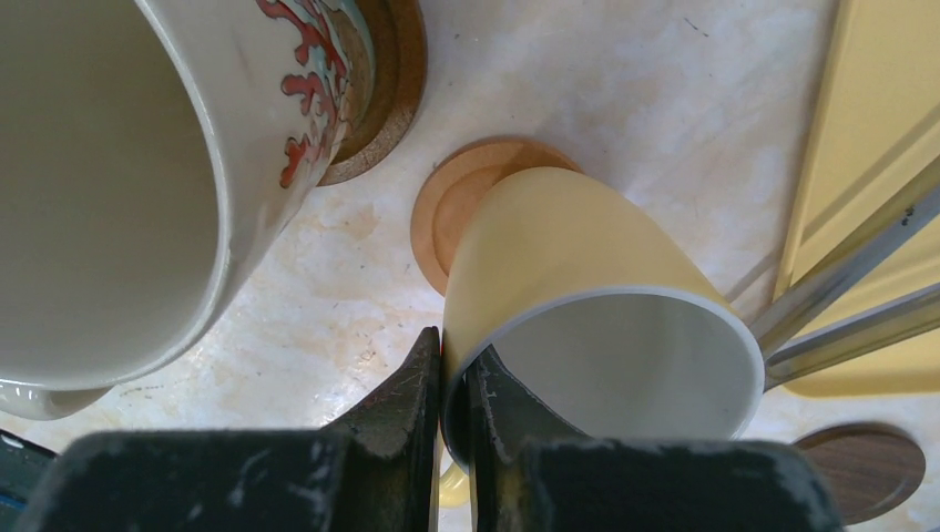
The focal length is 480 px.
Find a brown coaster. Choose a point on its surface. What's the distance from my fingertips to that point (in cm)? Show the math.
Where the fingertips would meet: at (457, 335), depth ~ 14.9 cm
Brown coaster: at (488, 160), depth ~ 20.9 cm
Forward = object depth - fingertip depth = 20.9 - 14.9 = 6.0 cm
Right of the fingertips ~ 1.2 cm
Down from the fingertips ~ -6.8 cm
Total distance = sqrt(forward**2 + right**2 + down**2) = sqrt(6.0**2 + 1.2**2 + (-6.8)**2) = 9.1 cm
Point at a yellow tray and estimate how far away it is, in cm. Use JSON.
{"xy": [872, 146], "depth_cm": 20.1}
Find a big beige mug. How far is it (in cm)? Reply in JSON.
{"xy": [109, 105], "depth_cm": 13.9}
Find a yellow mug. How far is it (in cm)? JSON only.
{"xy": [612, 327], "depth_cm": 17.9}
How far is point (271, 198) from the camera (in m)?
0.086
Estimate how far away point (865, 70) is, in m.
0.187
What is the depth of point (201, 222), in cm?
13.1
